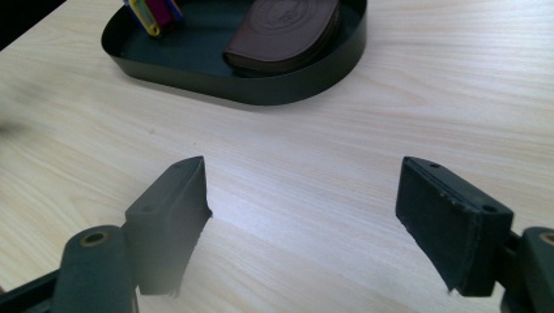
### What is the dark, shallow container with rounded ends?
Tray

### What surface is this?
It is a light surface with a pale wood-grain pattern.

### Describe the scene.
A dark, shallow tray with rounded ends sits near the top of the view, holding a brown leather-like item and a small colourful object at its left end. Two black gripper fingers reach in from the lower left and lower right. The space between the fingers is empty.

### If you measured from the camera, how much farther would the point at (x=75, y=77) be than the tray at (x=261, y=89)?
0.122 m.

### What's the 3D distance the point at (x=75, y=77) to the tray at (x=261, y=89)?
0.265 m.

